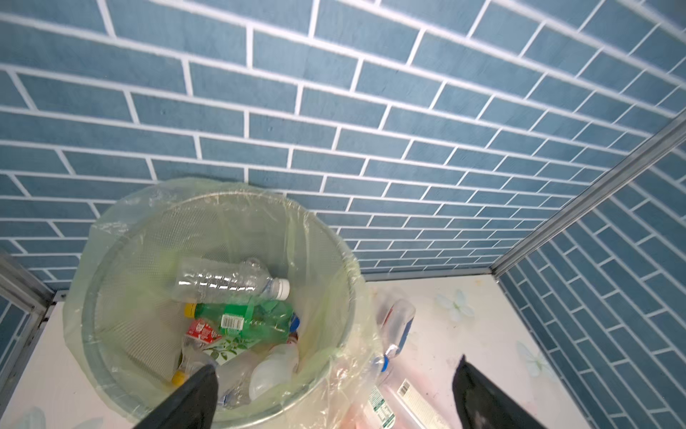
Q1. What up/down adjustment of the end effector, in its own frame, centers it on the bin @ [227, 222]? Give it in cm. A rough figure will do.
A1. Down 6 centimeters.

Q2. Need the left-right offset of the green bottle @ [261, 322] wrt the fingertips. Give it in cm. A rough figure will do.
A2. Left 11 centimeters.

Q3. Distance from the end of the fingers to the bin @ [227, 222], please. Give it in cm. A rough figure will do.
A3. 32 centimeters.

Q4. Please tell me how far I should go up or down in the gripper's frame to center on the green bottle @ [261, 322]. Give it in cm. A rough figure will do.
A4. Down 19 centimeters.

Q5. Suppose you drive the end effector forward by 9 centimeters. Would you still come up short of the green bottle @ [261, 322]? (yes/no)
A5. Yes.

